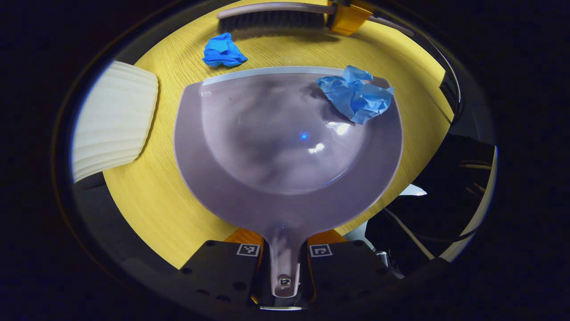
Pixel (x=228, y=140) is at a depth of 13.5 cm.
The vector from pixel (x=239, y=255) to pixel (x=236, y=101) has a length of 15.0 cm.
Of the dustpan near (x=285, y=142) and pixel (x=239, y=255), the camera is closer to pixel (x=239, y=255).
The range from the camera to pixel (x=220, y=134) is 13.3 cm.
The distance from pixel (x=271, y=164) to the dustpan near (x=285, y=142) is 2.7 cm.
